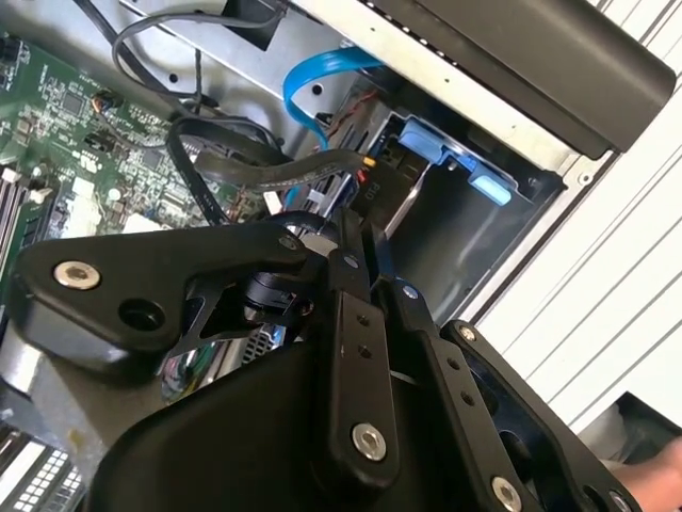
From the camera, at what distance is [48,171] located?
0.30m

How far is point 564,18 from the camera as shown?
0.13 metres

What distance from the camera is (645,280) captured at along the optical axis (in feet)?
1.15

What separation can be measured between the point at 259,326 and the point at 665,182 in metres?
0.34

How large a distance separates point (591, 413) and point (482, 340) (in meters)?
0.39

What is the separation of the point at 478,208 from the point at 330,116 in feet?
0.28

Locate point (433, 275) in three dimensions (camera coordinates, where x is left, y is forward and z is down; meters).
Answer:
(-0.050, 0.224, 0.011)

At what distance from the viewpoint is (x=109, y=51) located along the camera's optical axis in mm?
280

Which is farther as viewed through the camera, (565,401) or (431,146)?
(565,401)

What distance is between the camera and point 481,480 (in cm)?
6.8

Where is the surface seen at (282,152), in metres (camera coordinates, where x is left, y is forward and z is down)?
(0.040, 0.301, -0.073)

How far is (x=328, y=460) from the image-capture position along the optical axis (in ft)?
0.21

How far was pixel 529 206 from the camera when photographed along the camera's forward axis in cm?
16.7

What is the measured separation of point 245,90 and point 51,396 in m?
0.26

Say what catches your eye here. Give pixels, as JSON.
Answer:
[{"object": "blue cable", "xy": [315, 68]}]

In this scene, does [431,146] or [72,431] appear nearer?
[72,431]

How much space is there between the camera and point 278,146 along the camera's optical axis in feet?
0.98

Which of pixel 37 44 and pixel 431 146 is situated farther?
pixel 37 44
